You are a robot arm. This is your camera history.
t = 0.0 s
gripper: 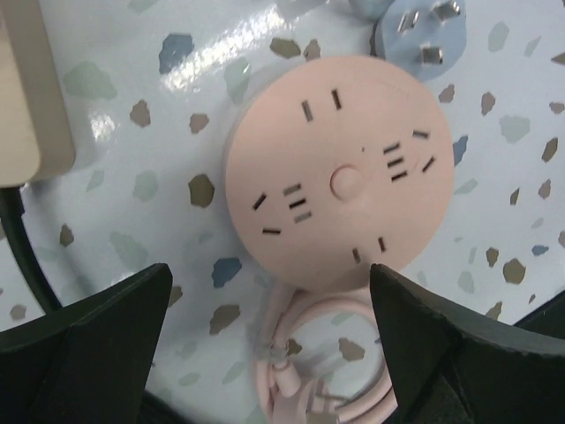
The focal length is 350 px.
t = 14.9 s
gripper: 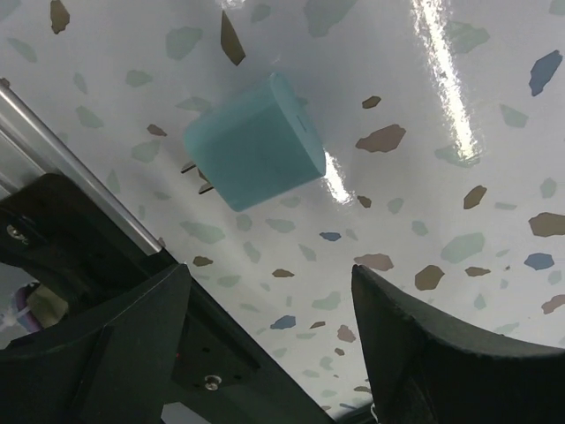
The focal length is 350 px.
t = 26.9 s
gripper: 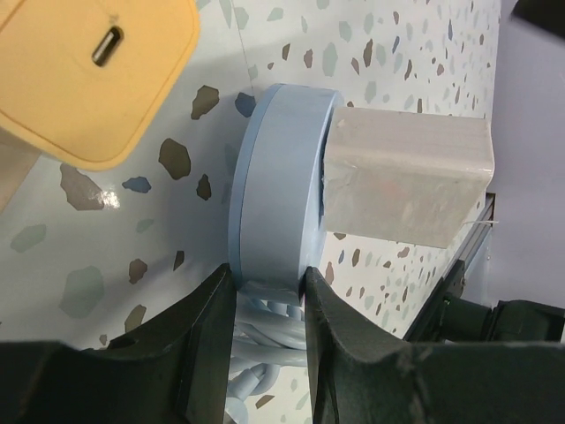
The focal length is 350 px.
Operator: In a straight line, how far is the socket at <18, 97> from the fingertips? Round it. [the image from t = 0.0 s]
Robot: Around 11 cm to the socket at <18, 97>.
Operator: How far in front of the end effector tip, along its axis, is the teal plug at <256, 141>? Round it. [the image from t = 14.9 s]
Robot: That'd be 2 cm.
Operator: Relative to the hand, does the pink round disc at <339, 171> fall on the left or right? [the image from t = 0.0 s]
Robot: Right, no doubt.
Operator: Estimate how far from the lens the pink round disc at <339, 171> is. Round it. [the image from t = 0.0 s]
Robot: It's 14 cm away.
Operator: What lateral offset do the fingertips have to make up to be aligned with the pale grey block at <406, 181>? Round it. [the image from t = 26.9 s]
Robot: 5 cm to the right, approximately.
